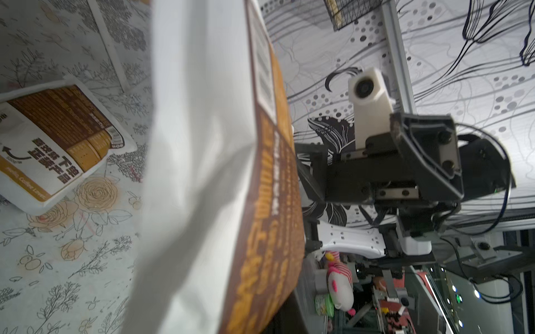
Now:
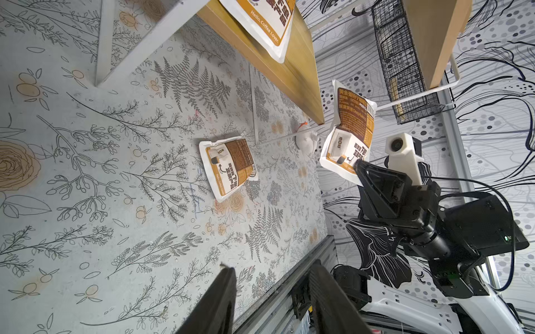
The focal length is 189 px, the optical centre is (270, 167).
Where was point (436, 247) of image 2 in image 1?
moved
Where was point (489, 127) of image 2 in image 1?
[429, 18]
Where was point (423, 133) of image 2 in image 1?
[362, 38]
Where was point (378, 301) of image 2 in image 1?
[328, 243]
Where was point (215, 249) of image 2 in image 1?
[63, 288]
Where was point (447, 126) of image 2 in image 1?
[387, 24]
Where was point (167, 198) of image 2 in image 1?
out of view
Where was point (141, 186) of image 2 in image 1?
out of view
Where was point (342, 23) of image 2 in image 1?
out of view
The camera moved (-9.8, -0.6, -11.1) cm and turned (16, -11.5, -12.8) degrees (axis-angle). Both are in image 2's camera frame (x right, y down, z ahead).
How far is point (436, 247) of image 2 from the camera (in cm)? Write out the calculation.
In image 1: it moved, so can't triangulate
Depth ≈ 27.8 cm
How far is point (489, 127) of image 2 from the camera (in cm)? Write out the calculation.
In image 1: (429, 18)
Lens distortion: small, but non-square pixels can throw off triangulation
Depth ≈ 57.2 cm
